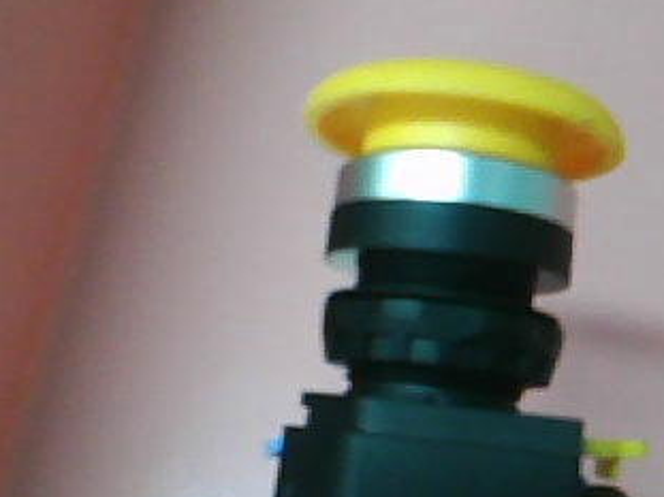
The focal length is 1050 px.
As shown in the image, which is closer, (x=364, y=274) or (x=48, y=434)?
(x=364, y=274)

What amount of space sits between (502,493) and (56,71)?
0.144 meters

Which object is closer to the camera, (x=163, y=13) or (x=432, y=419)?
(x=432, y=419)

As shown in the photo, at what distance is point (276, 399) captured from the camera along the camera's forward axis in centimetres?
22.0

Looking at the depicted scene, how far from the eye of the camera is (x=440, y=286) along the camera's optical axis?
105mm

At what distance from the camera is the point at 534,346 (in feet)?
0.348

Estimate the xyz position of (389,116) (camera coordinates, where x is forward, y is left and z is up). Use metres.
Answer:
(0.111, -0.006, 0.014)

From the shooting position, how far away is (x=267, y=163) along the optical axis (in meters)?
0.238

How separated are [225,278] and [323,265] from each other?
0.021 m

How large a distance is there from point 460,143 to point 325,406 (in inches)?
1.19

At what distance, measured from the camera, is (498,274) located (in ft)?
0.347

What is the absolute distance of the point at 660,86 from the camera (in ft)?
0.767

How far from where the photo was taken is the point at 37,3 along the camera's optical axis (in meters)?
0.200

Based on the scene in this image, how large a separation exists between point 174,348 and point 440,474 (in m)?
0.134

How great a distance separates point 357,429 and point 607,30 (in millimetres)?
165

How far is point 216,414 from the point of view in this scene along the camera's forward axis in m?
0.220

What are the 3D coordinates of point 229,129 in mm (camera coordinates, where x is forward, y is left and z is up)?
(242, 23, 27)

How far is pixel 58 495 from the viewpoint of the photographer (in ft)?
0.716

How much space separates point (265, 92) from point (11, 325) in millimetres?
77

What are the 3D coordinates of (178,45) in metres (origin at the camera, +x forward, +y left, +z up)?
(0.249, 0.035, 0.047)

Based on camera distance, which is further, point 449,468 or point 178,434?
point 178,434

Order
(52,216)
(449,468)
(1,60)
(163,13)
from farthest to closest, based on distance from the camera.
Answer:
(163,13) → (52,216) → (1,60) → (449,468)

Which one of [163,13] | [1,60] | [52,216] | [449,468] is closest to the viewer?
[449,468]
